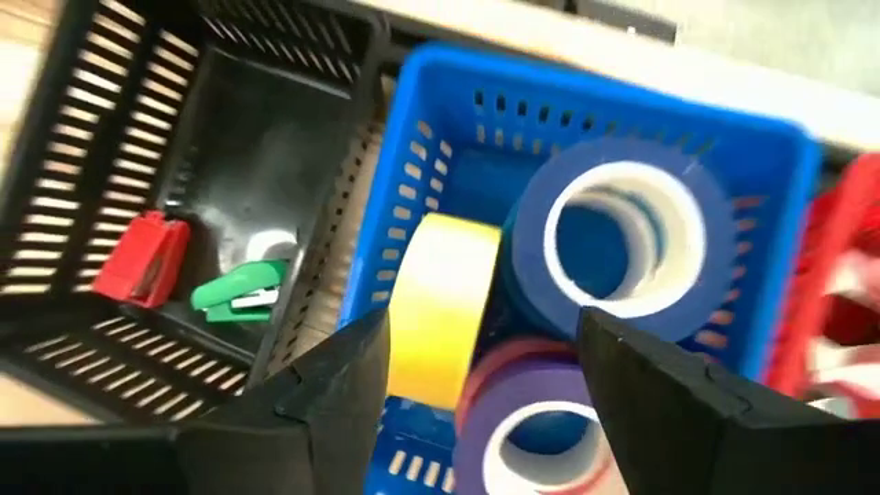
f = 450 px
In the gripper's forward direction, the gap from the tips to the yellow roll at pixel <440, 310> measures 1.0 centimetres.
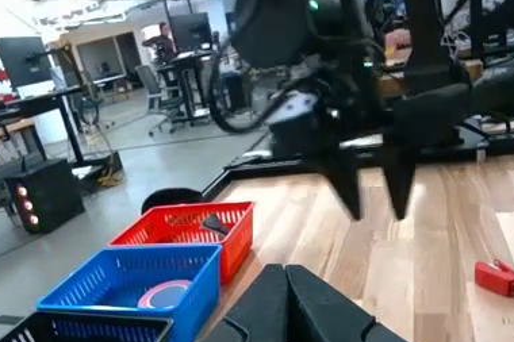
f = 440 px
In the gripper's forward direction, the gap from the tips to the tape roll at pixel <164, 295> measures 29.2 centimetres.
